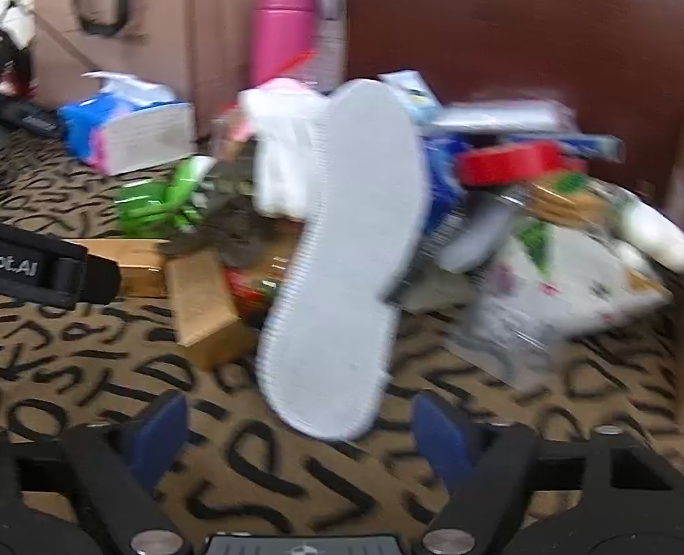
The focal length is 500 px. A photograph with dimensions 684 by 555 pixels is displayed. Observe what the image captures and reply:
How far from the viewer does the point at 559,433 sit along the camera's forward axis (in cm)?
21.4

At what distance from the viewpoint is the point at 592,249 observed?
259 millimetres

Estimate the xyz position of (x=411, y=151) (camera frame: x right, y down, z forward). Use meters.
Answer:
(0.043, -0.077, 0.297)

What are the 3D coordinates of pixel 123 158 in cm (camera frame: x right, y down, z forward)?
(-21.1, -11.7, 44.1)

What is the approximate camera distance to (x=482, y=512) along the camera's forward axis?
2.54 inches

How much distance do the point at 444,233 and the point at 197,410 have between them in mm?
163

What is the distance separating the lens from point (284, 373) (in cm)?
19.8

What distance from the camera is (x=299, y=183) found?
24.6 cm

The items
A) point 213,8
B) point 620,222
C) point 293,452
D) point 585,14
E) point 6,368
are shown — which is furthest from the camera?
point 213,8

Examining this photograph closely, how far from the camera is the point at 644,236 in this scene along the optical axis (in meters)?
0.244

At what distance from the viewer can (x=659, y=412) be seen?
22.2cm

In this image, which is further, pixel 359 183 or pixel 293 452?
pixel 359 183

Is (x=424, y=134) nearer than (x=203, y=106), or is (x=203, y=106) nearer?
(x=424, y=134)

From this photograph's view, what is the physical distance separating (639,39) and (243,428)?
1.432 feet

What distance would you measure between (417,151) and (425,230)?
53 millimetres

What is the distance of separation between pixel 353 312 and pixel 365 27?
366 mm

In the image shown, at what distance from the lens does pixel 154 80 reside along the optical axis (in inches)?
19.72

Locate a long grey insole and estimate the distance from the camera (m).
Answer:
(344, 261), 0.237 m
